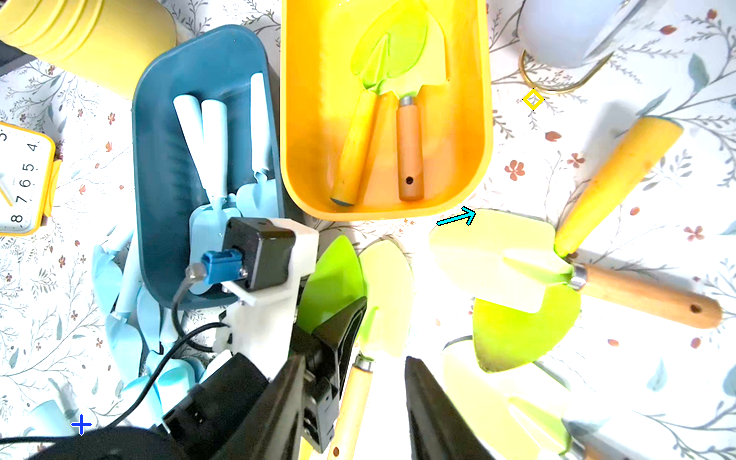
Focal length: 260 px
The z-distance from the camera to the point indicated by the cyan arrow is 0.237m.
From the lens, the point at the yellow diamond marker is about 0.234m away.
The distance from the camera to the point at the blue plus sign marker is 0.344m.
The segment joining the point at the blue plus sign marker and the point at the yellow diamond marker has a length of 0.648m.
